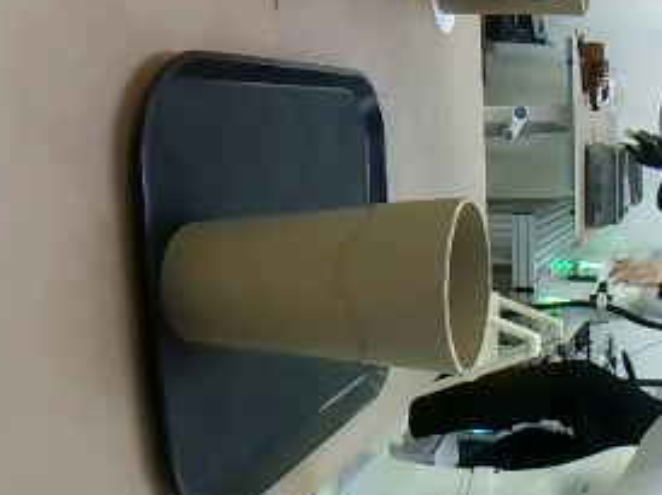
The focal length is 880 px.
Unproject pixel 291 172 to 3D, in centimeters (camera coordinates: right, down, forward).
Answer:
(-2.8, -5.3, 61.6)

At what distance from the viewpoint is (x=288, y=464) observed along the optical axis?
57.8cm

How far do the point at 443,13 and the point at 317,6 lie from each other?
38.1 cm

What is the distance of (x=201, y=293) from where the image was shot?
1.429 ft

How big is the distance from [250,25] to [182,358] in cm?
22.2

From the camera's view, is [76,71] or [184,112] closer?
[76,71]

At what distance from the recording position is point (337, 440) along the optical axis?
0.690 meters

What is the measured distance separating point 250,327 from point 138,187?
8.9cm

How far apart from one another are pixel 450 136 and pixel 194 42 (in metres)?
0.627

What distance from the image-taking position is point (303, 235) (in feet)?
1.378

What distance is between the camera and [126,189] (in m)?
0.435

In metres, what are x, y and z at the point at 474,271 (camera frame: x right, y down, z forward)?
(0.074, 0.012, 0.450)

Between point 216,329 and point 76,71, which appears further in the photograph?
point 216,329

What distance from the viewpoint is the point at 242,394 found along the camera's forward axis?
549mm

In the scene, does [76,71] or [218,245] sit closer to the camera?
[76,71]

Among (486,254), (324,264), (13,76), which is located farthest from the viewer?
(486,254)

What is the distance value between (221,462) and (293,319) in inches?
5.89

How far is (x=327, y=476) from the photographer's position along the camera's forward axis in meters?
0.670

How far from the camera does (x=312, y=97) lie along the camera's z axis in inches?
25.61

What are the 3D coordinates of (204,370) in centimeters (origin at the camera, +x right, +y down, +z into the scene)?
(-7.4, 7.0, 50.0)

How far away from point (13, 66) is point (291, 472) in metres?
0.336

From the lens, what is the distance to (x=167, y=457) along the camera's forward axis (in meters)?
0.450

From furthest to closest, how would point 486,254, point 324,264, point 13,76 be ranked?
point 486,254 > point 324,264 > point 13,76
